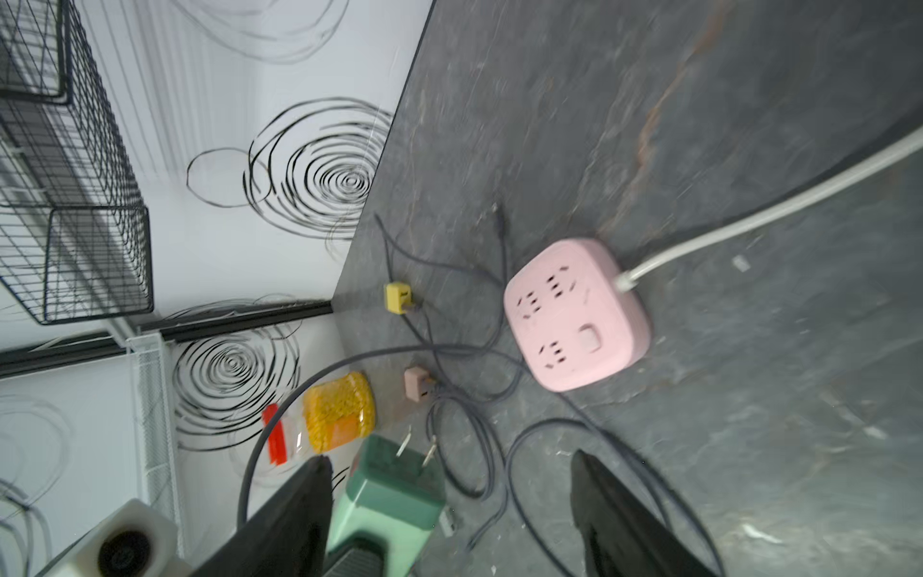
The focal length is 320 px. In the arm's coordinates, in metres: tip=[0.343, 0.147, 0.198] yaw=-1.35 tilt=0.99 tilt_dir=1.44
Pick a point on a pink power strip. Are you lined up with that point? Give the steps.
Pink power strip: pixel (581, 329)
Going straight down, the gripper lands at: (701, 344)
Error right in the image ≈ -0.064 m
Error up in the image ≈ -0.001 m
Image right, in the arm's axes = (cos(yaw), sin(yaw)) = (cos(-1.35), sin(-1.35)) = (0.219, -0.976)
Image up, in the arm's axes = (-sin(yaw), cos(yaw)) = (0.976, 0.219)
Move = error right · image right + error up · image up = -0.064 · (0.219, -0.976) + (-0.001) · (0.976, 0.219) = (-0.015, 0.062) m
Goal = tip + move = (0.343, 0.147) + (-0.015, 0.062) = (0.328, 0.209) m
Length of the move = √((-0.015)² + 0.062²) = 0.064 m
Lined up (within 0.02 m)? 0.064 ≥ 0.02, so no
